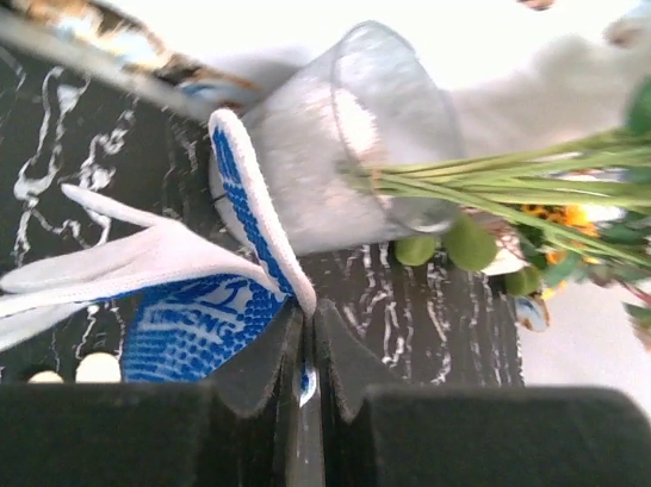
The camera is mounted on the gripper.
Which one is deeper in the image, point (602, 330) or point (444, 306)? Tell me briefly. Of point (444, 306) and point (602, 330), the one sitting further away is point (602, 330).
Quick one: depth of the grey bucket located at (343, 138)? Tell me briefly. Measured from the camera, the grey bucket located at (343, 138) is 30.5 centimetres away.
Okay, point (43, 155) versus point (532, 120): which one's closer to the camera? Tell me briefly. Measured from the camera, the closer of point (43, 155) and point (532, 120) is point (43, 155).
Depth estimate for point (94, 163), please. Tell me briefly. In this image, the depth of point (94, 163) is roughly 34.1 centimetres.
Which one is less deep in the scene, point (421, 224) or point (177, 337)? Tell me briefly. From the camera's viewpoint, the closer of point (421, 224) and point (177, 337) is point (177, 337).
